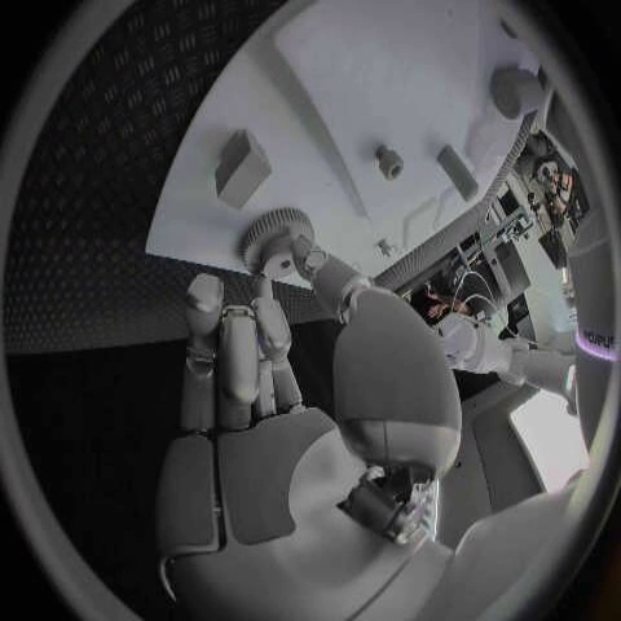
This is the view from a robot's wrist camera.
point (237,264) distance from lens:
5.7 in
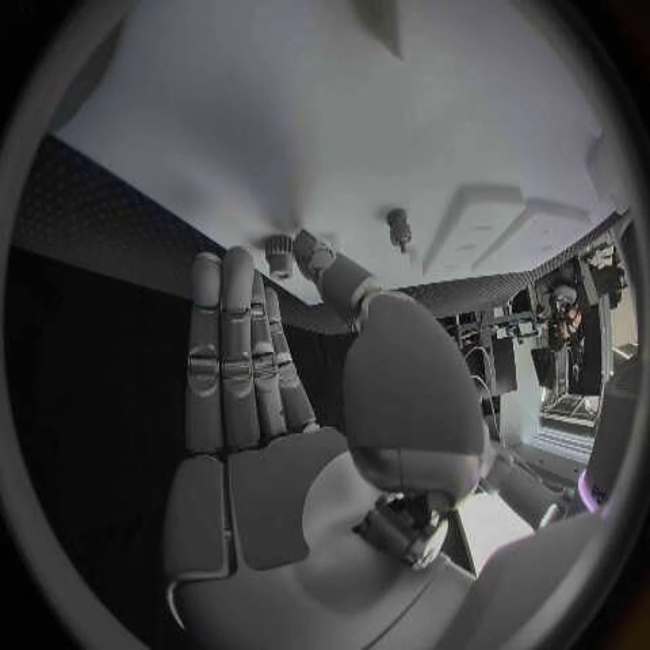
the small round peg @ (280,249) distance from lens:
4.5 in
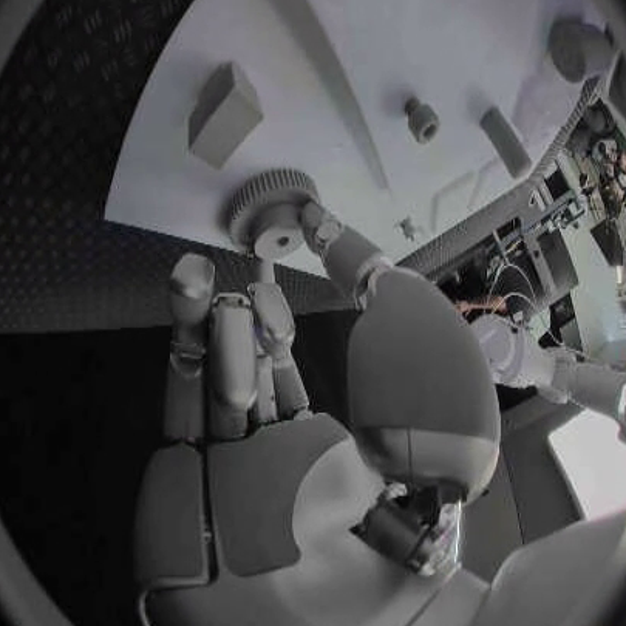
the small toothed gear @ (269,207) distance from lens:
4.2 in
